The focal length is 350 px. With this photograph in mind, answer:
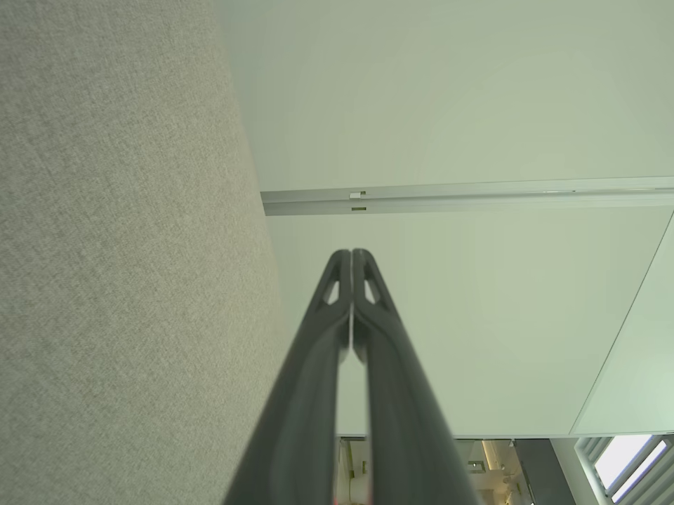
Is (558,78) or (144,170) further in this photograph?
(558,78)

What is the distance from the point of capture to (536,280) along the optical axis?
34.25 inches

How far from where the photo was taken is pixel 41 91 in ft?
0.472

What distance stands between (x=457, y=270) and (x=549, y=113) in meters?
0.398

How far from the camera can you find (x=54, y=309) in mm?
154

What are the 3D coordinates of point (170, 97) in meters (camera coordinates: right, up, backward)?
(-0.117, 0.110, -0.238)

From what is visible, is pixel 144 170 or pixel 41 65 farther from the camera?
pixel 144 170

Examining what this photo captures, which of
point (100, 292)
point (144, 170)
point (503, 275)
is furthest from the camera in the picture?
point (503, 275)

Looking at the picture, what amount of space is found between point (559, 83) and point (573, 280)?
497 mm

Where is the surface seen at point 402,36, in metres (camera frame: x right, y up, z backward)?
(0.117, 0.380, -0.587)

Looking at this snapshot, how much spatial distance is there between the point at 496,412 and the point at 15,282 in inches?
52.20

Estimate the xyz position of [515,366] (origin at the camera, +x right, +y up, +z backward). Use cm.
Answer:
(53.8, -34.3, -102.4)

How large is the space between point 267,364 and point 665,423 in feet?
4.838

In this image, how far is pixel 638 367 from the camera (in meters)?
0.997

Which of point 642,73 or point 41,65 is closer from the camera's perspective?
point 41,65

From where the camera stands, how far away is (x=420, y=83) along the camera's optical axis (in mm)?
631

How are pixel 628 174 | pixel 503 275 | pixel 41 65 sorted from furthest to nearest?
pixel 503 275, pixel 628 174, pixel 41 65

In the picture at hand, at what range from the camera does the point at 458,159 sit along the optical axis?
2.313 ft

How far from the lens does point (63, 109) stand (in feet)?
0.509

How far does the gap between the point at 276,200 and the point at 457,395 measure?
86.0cm

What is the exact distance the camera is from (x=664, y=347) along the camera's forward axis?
3.104 feet

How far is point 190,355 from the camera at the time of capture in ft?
0.860

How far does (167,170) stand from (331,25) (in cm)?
50.0
